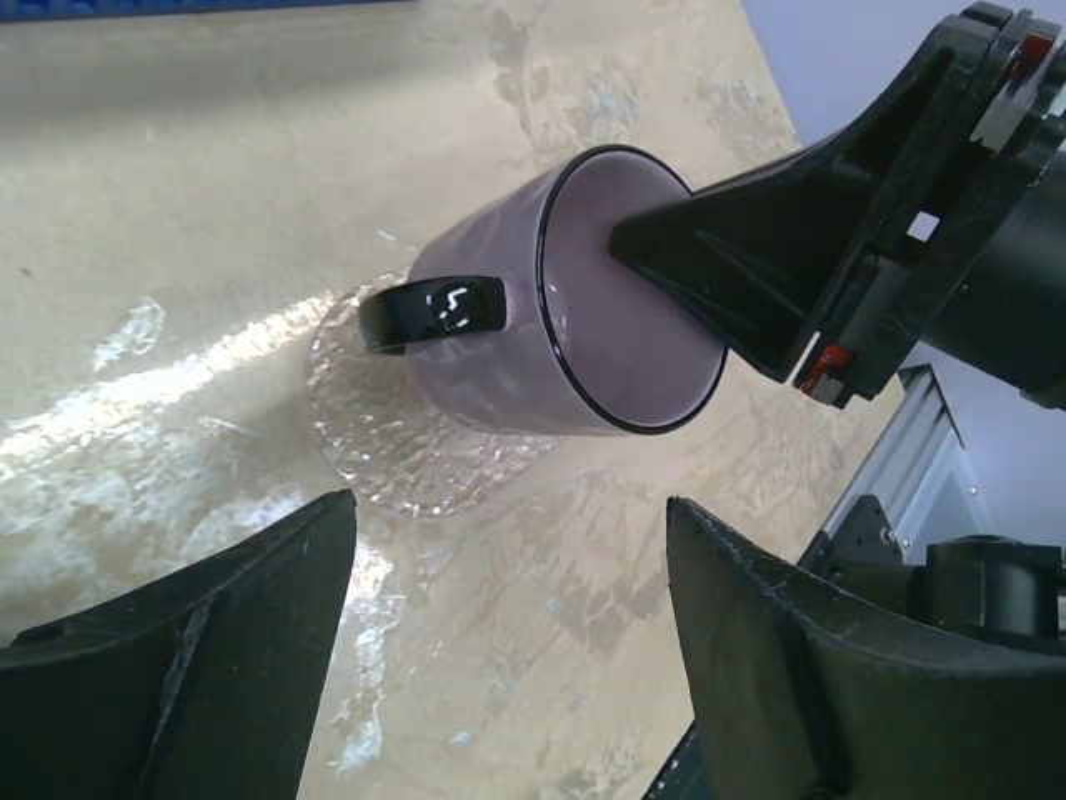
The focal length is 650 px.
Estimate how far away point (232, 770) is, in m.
0.089
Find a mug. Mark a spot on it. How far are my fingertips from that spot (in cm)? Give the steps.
Where the fingertips would meet: pixel (507, 512), depth ≈ 14.8 cm
Mug: pixel (523, 332), depth ≈ 17.9 cm
Forward = object depth - fingertip depth = 17.9 - 14.8 = 3.1 cm
Right of the fingertips ≈ 0.3 cm
Down from the fingertips ≈ -4.4 cm
Distance = √(forward² + right² + down²) = √(3.1² + 0.3² + (-4.4)²) = 5.4 cm
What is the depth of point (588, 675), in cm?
34.3
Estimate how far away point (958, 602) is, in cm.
38.0
